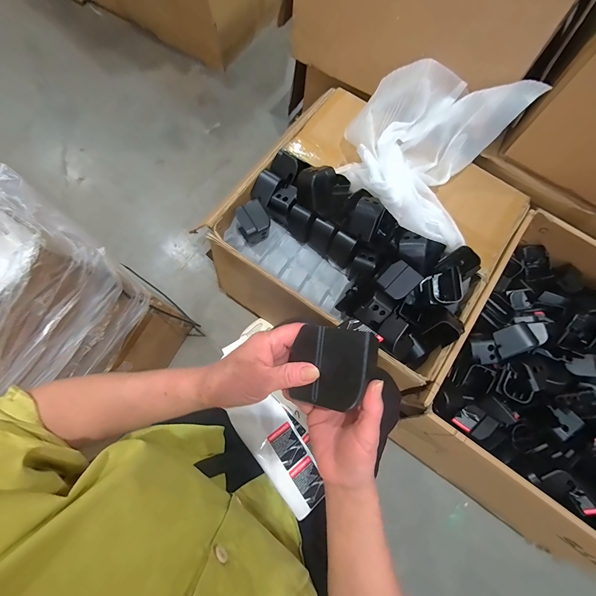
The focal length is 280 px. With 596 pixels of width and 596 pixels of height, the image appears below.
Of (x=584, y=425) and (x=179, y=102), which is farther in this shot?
(x=179, y=102)

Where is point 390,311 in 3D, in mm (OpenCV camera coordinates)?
(193, 28, 583)

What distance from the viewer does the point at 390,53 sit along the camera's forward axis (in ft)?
2.153

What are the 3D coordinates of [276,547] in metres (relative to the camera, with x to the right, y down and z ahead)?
(-0.021, 0.237, 0.266)

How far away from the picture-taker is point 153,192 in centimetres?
102.5

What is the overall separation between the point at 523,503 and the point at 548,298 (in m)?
0.533

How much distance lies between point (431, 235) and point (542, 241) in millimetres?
429

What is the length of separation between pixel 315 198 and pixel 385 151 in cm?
16.6

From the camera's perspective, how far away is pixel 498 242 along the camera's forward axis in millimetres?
644

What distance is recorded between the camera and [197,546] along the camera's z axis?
0.213 metres

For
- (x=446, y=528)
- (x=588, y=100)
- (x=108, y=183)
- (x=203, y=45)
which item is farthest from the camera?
(x=203, y=45)

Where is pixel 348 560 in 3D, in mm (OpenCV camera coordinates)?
(45, 236, 253)

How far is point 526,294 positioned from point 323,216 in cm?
58.9

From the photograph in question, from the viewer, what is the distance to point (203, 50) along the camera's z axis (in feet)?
3.892

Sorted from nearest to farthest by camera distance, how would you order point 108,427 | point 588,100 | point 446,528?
point 108,427, point 588,100, point 446,528

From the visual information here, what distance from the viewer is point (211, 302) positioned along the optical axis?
0.872 metres

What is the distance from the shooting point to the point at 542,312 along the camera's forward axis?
2.326 feet

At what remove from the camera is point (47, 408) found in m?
0.255

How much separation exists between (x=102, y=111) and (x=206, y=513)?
5.175ft

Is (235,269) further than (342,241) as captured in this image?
Yes

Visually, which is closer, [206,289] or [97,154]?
[206,289]

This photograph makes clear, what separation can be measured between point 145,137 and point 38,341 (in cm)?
105.2

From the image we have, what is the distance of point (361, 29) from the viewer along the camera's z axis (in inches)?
26.00
